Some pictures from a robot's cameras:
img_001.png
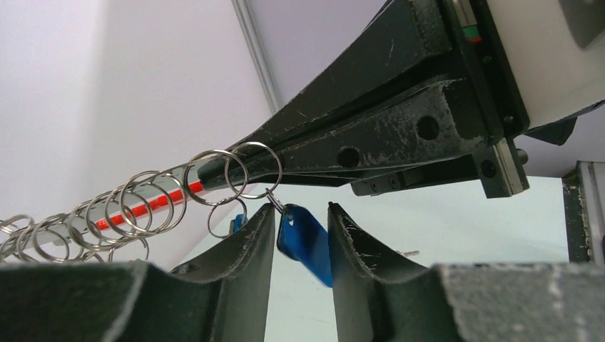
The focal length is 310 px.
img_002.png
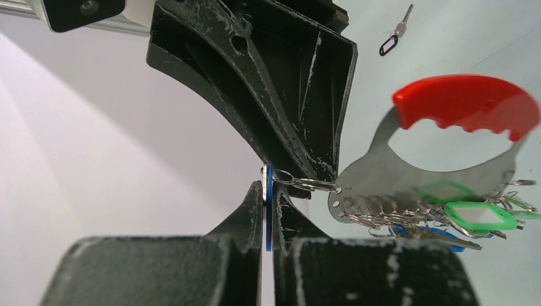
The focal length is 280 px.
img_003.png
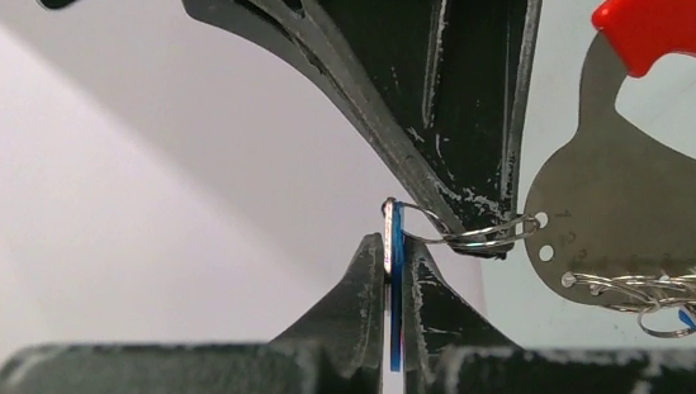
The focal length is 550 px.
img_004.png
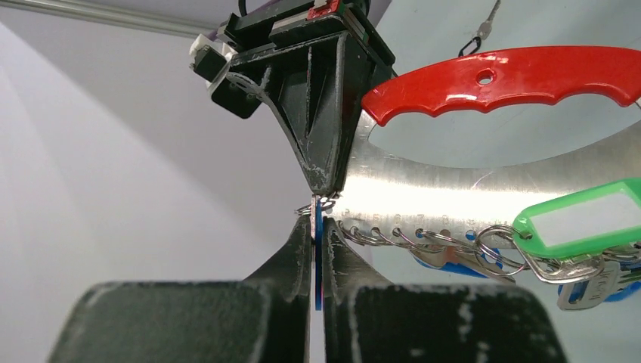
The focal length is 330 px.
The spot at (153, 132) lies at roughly 73 centimeters from the camera.
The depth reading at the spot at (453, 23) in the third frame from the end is 39 centimeters.
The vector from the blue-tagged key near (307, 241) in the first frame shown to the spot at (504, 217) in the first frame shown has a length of 56 centimeters.
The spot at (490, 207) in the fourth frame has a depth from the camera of 14 centimeters.
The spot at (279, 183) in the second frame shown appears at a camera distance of 14 centimeters.
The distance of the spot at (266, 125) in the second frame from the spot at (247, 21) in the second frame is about 5 centimeters.
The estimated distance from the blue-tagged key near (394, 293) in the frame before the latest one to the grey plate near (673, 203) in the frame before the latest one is 9 centimeters.
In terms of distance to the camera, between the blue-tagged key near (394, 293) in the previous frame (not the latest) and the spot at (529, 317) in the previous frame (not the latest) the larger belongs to the spot at (529, 317) in the previous frame (not the latest).
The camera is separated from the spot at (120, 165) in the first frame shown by 59 centimeters.
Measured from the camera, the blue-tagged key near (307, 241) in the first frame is 14 centimeters away.
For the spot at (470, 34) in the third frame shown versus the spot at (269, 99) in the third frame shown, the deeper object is the spot at (269, 99) in the third frame shown.
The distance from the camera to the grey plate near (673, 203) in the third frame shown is 14 centimeters.
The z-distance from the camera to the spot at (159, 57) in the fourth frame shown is 79 centimeters.
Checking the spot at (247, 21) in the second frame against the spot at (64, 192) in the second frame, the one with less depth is the spot at (247, 21) in the second frame.
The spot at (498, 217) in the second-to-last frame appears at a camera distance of 13 centimeters.
